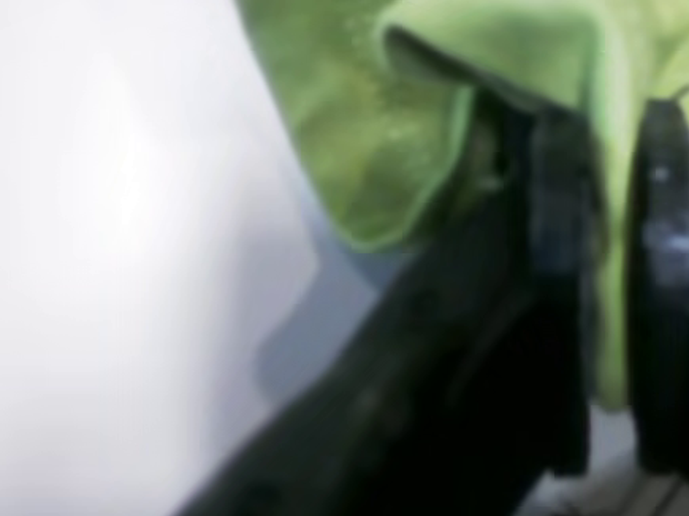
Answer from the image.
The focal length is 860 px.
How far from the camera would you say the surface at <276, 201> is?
0.151 m

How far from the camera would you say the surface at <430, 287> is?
0.087 m

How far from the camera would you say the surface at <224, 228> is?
0.152 m

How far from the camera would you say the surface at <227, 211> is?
0.152 m

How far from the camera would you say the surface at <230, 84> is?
0.150 m

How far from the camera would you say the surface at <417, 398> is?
0.075 m

